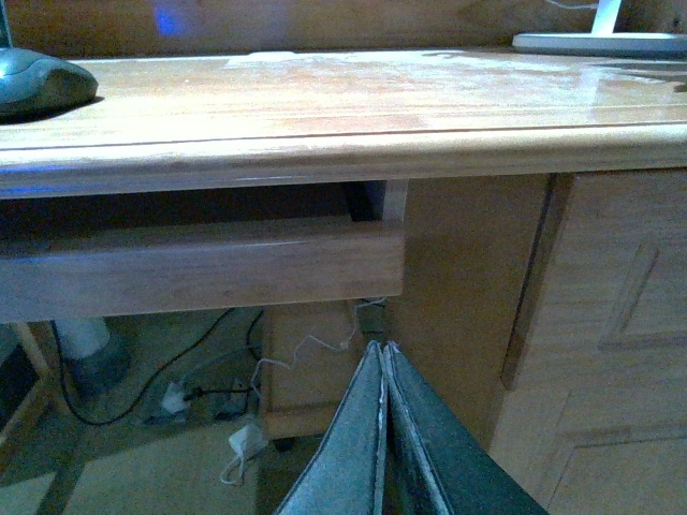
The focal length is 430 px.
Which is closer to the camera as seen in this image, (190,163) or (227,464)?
(190,163)

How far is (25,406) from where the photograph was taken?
1.033 m

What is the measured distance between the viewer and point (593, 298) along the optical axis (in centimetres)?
32.1

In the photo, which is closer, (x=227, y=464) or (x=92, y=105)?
(x=92, y=105)

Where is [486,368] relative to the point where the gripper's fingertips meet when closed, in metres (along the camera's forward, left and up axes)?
(0.296, -0.125, -0.076)

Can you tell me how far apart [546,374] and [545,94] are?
0.754 feet

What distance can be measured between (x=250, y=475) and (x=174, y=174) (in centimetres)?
92.7

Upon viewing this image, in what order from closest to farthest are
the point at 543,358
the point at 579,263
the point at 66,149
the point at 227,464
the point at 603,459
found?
the point at 66,149, the point at 579,263, the point at 543,358, the point at 603,459, the point at 227,464

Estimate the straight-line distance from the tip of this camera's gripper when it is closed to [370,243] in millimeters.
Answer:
171

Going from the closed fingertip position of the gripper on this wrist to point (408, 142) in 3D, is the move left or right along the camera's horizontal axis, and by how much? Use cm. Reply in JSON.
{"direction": "right", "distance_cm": 2.7}

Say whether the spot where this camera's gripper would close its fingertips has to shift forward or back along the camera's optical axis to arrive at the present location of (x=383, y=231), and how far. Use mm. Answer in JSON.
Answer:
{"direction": "forward", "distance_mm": 170}

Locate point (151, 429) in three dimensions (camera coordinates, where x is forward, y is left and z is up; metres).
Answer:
(1.085, 0.492, -0.428)

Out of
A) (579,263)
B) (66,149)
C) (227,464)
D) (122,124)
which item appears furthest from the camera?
(227,464)

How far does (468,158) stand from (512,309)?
0.539ft

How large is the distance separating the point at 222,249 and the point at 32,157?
0.343 feet

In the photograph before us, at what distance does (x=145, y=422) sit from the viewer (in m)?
1.104

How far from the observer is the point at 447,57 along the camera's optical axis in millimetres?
582

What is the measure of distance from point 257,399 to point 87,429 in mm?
429

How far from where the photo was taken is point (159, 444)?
3.426 ft

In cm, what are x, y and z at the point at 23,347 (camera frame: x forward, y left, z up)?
(103.4, 78.4, -20.6)

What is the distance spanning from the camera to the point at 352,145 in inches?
8.88

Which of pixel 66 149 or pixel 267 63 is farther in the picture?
pixel 267 63

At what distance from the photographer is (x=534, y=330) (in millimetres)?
334

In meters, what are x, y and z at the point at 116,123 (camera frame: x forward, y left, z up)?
(0.255, 0.137, 0.084)

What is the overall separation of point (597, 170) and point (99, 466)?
1163mm

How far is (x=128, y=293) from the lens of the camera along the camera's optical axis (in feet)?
0.857

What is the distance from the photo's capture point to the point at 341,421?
0.239 ft
